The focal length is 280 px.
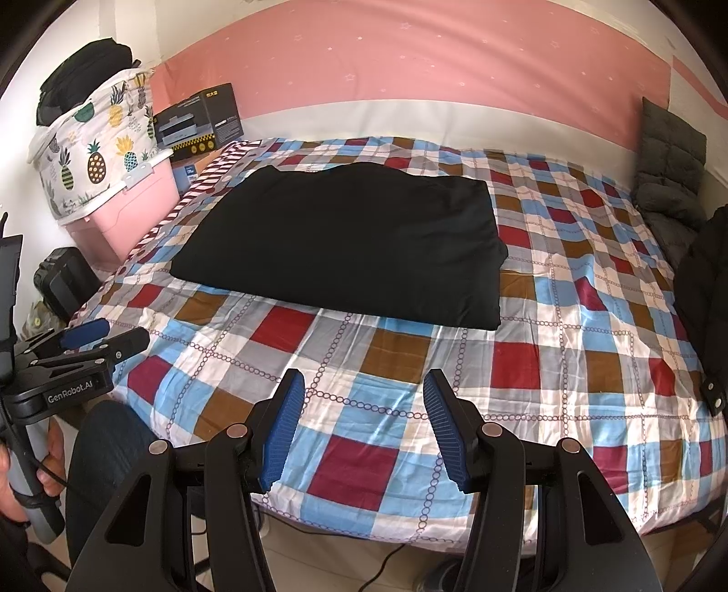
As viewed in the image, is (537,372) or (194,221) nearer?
(537,372)

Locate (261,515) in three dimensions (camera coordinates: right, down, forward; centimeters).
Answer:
(-24.3, 49.8, 51.8)

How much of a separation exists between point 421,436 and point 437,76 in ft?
3.061

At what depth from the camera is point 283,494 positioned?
229 millimetres

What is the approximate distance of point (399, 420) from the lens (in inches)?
11.14

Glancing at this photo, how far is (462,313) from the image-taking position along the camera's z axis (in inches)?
12.65

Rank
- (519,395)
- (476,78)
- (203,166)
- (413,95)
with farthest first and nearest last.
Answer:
(203,166), (413,95), (476,78), (519,395)

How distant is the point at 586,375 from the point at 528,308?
137 mm

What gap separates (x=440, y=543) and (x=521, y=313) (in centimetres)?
32.1

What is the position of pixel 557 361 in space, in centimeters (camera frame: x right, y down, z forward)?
(26.5, 7.2, 31.4)

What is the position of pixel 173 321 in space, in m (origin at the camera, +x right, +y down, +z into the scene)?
(-0.302, 0.020, 0.381)

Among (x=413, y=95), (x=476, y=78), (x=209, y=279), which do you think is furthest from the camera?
(x=413, y=95)

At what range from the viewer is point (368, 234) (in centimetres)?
37.4

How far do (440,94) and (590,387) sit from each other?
0.869m

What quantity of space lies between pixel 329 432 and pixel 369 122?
925mm

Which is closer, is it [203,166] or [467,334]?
[467,334]

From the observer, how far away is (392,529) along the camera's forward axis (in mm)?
205

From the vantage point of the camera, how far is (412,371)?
0.324m

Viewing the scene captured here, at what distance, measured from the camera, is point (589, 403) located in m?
0.264

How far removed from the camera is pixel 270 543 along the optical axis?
1.570 ft

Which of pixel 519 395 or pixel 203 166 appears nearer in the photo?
pixel 519 395

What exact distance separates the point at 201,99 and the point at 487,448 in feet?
3.813

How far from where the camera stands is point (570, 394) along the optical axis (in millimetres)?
280
